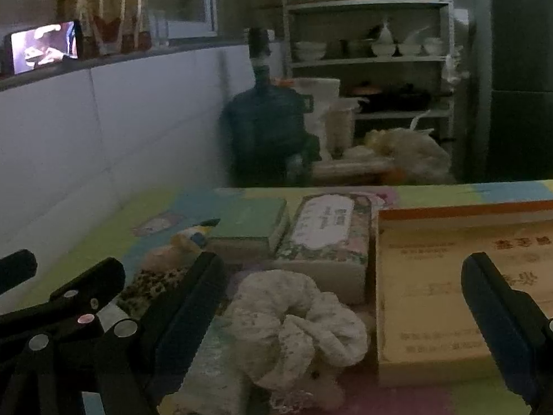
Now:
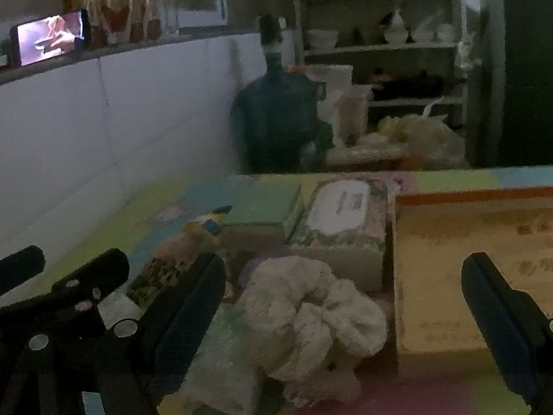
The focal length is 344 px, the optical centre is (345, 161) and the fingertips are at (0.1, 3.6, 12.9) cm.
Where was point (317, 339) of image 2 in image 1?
[301, 349]
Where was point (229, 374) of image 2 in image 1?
[217, 382]
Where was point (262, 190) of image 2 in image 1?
[248, 204]
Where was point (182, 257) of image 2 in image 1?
[170, 268]
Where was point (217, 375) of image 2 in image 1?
[205, 383]
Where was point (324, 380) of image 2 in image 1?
[308, 388]
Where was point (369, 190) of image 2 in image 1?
[352, 205]
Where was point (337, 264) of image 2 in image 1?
[320, 277]
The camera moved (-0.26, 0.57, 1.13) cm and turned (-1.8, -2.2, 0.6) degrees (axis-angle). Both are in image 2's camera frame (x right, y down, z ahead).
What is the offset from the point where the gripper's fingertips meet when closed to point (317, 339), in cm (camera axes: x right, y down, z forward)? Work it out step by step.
Match in image 1: (301, 349)
Lens distortion: too large to triangulate
Depth by eye: about 18.2 cm
Right of the camera: about -1.6 cm
Down from the camera: about 10.4 cm
Offset = (right, down, depth) - fingertips = (-1.6, 10.4, 18.2) - (0.1, 3.6, 12.9) = (-1.7, 6.8, 5.3) cm
Would the fingertips close on that exact spot? no
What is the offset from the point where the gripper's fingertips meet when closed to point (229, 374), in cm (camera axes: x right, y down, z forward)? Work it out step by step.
Match in image 1: (217, 382)
Lens distortion: too large to triangulate
Depth by eye: about 18.5 cm
Right of the camera: about -7.7 cm
Down from the camera: about 14.0 cm
Offset = (right, down, depth) - fingertips = (-7.7, 14.0, 18.5) - (0.1, 3.6, 12.9) = (-7.8, 10.4, 5.6) cm
Would the fingertips close on that exact spot? no
